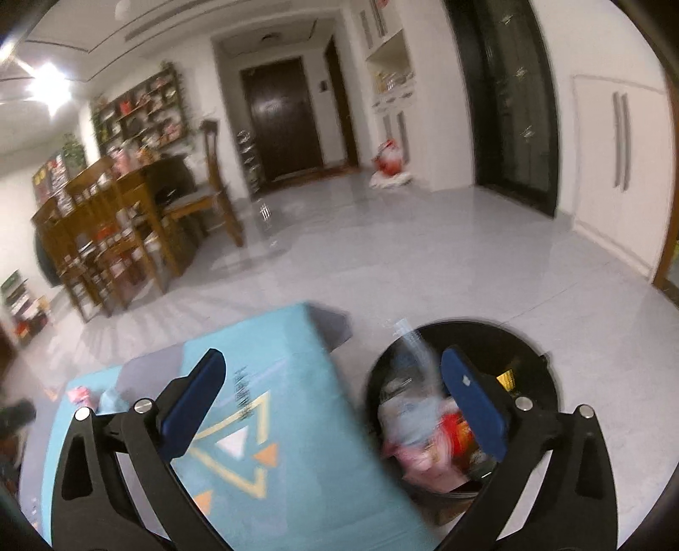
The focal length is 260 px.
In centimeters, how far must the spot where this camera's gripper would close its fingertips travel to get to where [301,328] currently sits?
29.7

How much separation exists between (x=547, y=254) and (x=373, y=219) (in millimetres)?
1121

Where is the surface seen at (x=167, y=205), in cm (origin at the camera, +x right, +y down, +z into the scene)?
(-126.0, -53.5, 159.1)

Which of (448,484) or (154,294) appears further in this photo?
(154,294)

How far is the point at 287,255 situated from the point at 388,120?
1.894 meters

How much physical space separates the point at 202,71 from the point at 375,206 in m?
2.640

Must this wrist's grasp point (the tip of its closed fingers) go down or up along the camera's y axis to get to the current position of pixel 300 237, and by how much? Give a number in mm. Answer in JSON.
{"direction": "up", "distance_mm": 299}

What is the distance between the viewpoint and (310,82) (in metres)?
3.521

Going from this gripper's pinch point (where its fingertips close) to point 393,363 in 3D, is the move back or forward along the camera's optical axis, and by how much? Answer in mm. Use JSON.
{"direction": "forward", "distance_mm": 156}

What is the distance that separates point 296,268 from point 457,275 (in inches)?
30.55

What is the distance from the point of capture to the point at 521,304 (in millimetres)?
775

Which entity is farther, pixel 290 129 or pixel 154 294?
pixel 290 129

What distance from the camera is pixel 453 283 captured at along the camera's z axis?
966mm

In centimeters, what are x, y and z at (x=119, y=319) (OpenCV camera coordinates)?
(-140.4, 27.4, 123.8)

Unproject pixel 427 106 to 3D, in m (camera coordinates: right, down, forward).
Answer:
(0.733, -1.386, 1.693)

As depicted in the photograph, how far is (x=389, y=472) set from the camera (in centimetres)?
20.6

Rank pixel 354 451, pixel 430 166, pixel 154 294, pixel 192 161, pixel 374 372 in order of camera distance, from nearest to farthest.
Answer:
1. pixel 354 451
2. pixel 374 372
3. pixel 154 294
4. pixel 430 166
5. pixel 192 161

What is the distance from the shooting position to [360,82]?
2463 millimetres

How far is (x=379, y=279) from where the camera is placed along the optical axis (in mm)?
1096

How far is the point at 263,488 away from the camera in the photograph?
0.203 metres

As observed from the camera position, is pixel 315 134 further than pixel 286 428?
Yes

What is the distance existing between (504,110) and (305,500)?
102.62 inches

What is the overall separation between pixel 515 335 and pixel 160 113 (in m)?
3.558

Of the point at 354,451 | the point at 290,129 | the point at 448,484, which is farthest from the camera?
the point at 290,129

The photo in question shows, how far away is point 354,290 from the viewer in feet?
3.481

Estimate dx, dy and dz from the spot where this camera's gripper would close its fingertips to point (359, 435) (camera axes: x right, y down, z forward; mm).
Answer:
(23, 137, 120)

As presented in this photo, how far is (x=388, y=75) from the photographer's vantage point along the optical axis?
2.114 meters
